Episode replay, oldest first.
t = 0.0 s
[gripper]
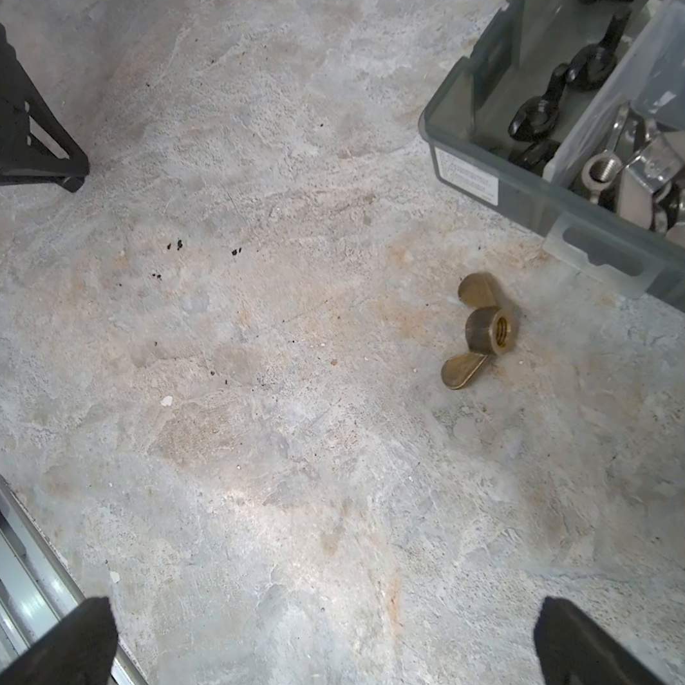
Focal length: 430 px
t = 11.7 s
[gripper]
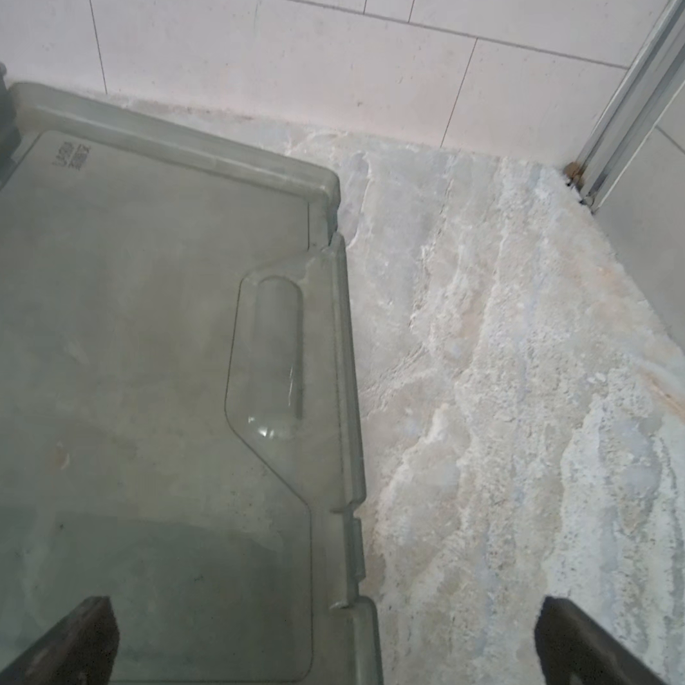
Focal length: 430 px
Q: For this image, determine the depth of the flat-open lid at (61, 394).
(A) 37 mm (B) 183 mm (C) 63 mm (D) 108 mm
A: B
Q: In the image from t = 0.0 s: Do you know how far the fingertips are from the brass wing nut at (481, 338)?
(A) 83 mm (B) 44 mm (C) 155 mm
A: C
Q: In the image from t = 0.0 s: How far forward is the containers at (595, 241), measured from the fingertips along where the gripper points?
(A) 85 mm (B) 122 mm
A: B
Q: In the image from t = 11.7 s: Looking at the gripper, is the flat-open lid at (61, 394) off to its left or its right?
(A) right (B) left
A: B
